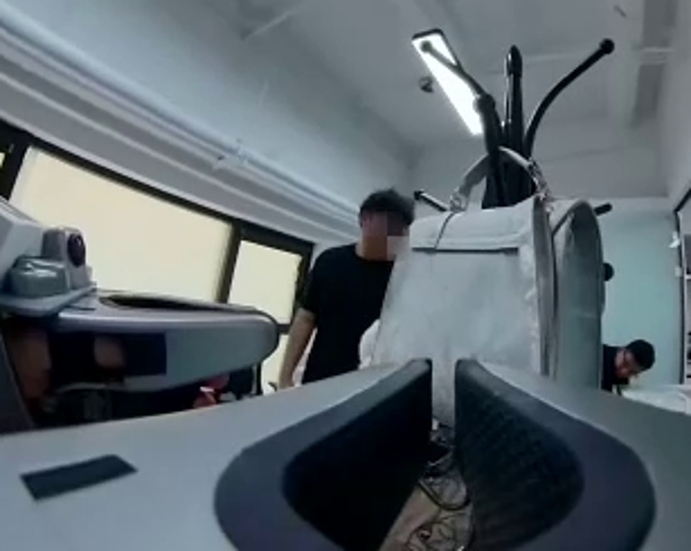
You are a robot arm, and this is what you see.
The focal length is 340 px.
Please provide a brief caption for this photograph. Wrist-camera view of a workroom
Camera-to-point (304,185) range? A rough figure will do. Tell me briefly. 2.7 m from the camera.
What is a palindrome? A palindrome is a word or phrase that reads the same forwards and backwards.
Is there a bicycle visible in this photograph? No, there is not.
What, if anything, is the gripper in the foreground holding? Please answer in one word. Nothing
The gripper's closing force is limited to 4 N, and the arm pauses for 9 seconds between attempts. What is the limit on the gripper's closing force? 4 N
